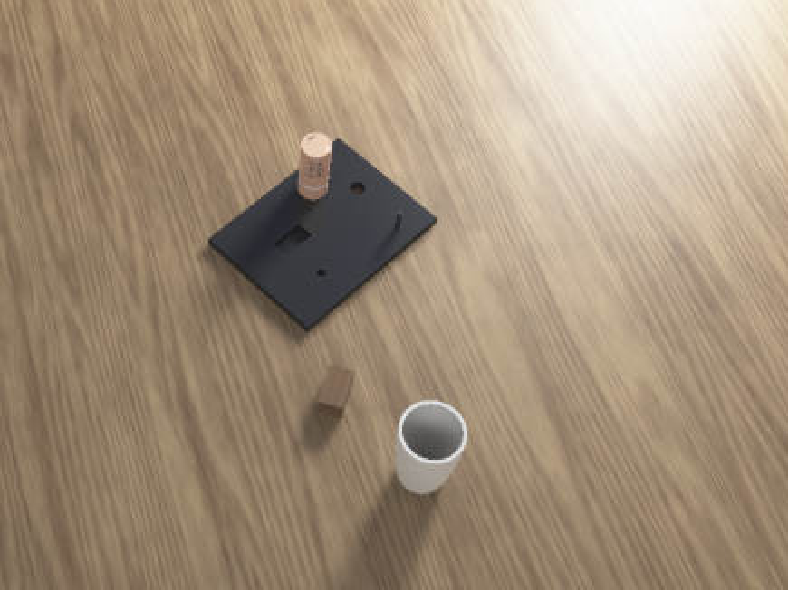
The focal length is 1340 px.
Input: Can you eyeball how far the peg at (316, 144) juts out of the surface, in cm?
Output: About 6.3 centimeters.
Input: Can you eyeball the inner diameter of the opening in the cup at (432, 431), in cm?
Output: About 4.6 centimeters.
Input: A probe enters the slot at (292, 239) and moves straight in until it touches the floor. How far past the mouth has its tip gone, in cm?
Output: About 0.7 centimeters.
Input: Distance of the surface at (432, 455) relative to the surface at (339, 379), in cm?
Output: About 9.6 centimeters.
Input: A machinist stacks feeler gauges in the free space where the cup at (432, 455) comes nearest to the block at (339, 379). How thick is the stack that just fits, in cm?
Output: About 5.5 centimeters.
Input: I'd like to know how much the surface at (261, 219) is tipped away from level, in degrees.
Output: About 0 degrees.
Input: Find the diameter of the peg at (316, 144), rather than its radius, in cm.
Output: About 2.6 centimeters.
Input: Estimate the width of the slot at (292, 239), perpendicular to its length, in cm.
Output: About 1.6 centimeters.
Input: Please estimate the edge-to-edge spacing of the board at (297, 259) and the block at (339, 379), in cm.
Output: About 4.3 centimeters.
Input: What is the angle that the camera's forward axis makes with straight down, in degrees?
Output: About 31 degrees.
